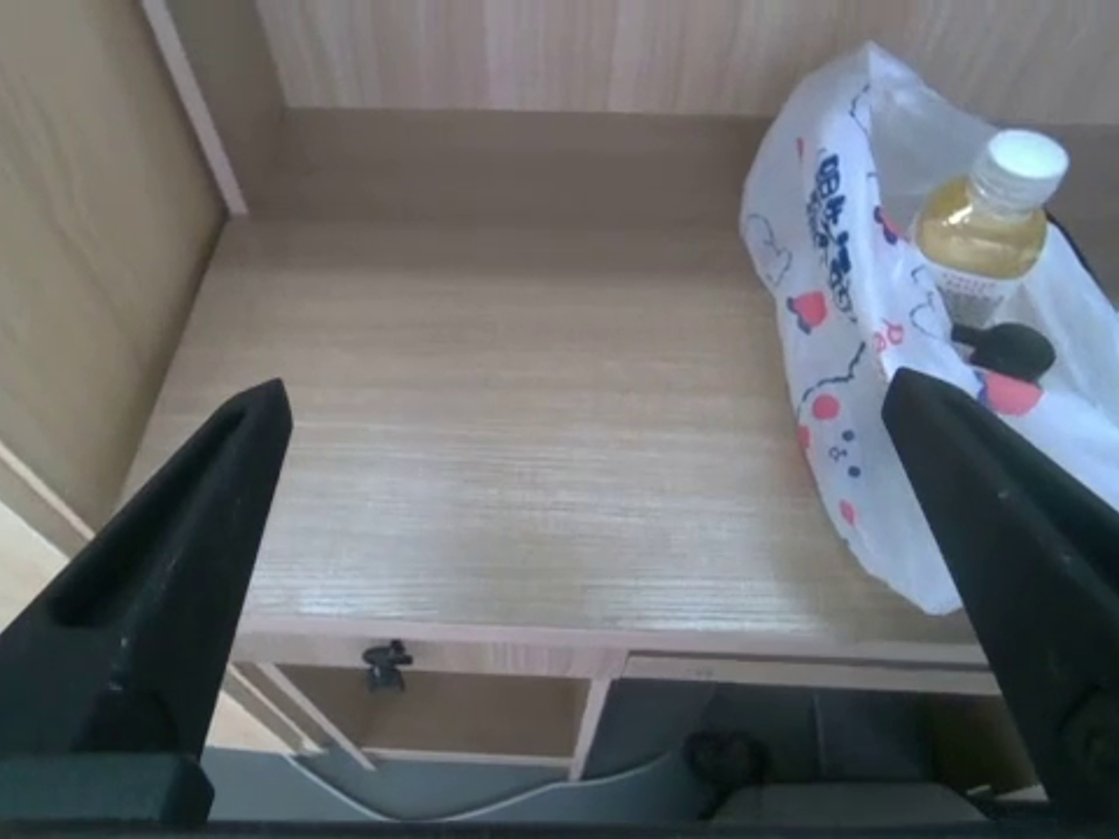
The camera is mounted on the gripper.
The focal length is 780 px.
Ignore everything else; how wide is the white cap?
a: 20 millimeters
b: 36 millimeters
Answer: b
